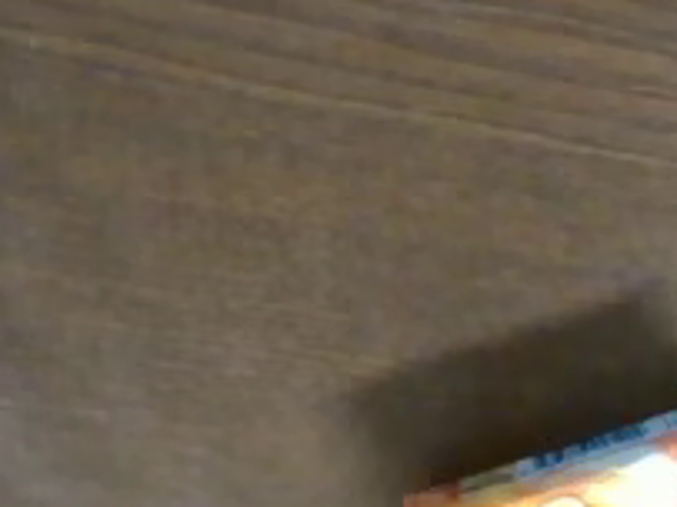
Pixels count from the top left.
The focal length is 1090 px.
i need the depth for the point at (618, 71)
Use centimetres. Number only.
23.4

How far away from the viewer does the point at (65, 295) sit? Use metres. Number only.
0.258

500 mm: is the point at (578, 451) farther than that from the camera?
No.

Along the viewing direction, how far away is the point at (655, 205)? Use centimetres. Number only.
23.5

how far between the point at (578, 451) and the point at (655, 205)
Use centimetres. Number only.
5.8

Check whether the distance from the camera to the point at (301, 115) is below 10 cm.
No.

